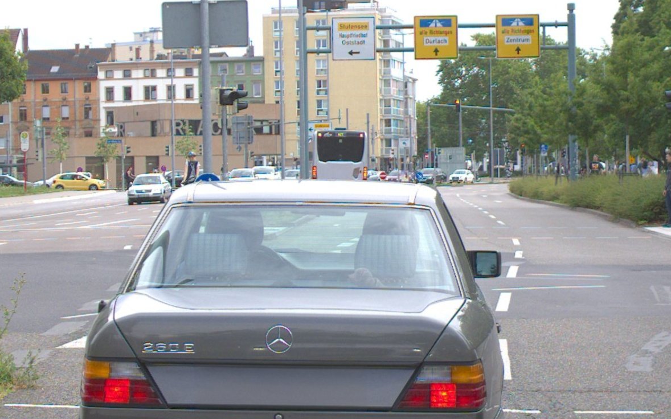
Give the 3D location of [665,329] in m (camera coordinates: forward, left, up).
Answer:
(17.69, -2.98, -1.08)

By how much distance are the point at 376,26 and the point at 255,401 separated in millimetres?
70969

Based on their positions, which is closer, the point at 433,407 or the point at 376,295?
the point at 433,407

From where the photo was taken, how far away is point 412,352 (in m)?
6.78

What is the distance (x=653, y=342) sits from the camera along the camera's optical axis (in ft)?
54.0

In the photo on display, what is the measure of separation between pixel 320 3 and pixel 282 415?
66.0m

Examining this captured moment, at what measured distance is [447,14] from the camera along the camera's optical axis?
3047 inches

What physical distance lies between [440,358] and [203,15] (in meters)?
33.3

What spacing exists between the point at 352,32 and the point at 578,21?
29.5 ft

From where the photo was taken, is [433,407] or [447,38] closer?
[433,407]

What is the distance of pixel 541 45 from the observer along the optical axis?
77446 millimetres

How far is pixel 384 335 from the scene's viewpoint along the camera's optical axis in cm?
677

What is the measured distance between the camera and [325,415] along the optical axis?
6782mm

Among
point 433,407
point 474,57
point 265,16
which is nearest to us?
point 433,407

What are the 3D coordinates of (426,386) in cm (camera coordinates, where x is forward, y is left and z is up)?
(684, -32, -62)

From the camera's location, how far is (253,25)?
39627 millimetres

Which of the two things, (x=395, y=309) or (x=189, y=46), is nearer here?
(x=395, y=309)

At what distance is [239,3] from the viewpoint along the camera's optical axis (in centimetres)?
3961

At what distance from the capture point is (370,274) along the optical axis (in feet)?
25.4

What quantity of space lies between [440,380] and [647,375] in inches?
300

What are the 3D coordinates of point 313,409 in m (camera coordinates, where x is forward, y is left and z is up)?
(6.77, 0.08, -0.69)

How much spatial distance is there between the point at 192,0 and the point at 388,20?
38.2 meters

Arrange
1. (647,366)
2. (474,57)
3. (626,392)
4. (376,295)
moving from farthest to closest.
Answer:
(474,57)
(647,366)
(626,392)
(376,295)
